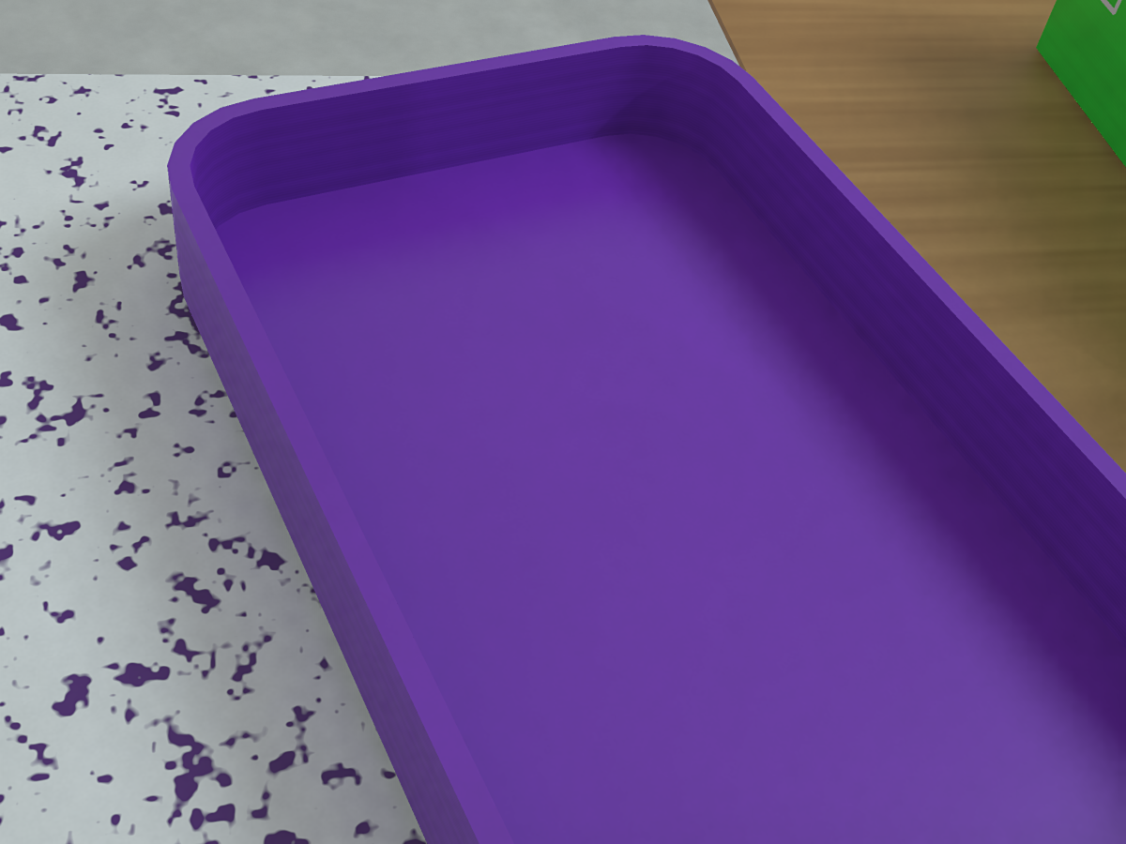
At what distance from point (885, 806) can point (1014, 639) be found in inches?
1.67

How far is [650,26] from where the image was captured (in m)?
1.52

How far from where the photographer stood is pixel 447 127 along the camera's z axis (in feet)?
0.95

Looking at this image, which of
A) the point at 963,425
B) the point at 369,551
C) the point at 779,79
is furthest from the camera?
the point at 779,79

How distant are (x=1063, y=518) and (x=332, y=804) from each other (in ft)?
0.43

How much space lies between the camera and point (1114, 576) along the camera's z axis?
0.23 metres

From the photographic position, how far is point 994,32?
37.2 centimetres

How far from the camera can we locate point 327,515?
0.20 metres

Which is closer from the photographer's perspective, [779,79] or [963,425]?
[963,425]

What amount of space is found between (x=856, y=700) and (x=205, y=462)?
0.12 m

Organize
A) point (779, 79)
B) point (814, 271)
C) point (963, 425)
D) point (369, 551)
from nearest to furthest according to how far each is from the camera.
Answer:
point (369, 551) < point (963, 425) < point (814, 271) < point (779, 79)

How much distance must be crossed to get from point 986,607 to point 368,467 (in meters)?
0.11

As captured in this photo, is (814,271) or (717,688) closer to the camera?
(717,688)

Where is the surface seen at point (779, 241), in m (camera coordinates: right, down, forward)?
(0.047, -0.039, 0.294)

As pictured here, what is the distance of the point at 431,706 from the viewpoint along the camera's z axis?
18.2 centimetres

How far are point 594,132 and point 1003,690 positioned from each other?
15.5cm

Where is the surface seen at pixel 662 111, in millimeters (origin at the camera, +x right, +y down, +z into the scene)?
(23, -71, 310)

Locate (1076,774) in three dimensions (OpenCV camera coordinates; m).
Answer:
(0.081, 0.055, 0.214)

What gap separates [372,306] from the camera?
266mm

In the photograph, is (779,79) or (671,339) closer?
(671,339)

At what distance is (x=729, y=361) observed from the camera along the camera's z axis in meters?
0.27

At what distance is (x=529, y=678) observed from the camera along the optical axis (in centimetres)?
21.4
